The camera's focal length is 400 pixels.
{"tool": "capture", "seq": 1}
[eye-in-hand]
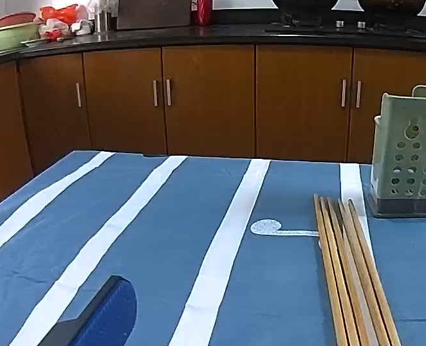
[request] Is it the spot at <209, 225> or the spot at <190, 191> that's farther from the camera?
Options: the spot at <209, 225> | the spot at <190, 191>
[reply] the spot at <190, 191>
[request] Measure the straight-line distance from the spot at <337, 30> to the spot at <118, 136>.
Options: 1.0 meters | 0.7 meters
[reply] 1.0 meters
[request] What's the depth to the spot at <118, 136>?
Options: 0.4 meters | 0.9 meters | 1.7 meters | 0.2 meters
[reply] 1.7 meters
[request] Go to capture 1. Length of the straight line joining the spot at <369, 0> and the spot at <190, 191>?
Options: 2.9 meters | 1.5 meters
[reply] 1.5 meters
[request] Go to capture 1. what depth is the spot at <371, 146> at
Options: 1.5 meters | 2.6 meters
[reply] 1.5 meters
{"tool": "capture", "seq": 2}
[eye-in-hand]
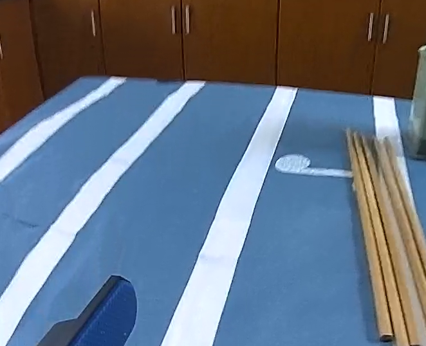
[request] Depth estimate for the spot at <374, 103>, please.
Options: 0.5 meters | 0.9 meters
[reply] 0.5 meters
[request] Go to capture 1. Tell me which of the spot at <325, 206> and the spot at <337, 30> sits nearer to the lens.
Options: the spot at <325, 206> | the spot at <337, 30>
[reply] the spot at <325, 206>
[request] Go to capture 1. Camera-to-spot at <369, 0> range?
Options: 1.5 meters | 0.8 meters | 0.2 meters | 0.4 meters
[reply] 1.5 meters
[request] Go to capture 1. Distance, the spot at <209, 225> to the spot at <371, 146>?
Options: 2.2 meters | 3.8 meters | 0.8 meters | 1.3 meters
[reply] 1.3 meters
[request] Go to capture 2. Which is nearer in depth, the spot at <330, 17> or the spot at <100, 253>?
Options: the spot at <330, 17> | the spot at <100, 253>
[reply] the spot at <100, 253>
